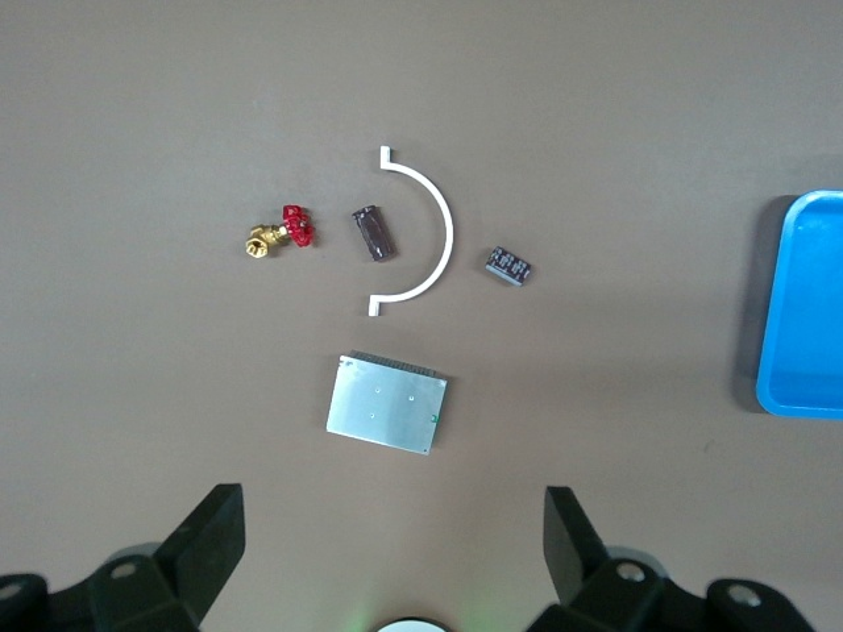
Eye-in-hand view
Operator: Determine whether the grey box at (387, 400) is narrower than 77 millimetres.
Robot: no
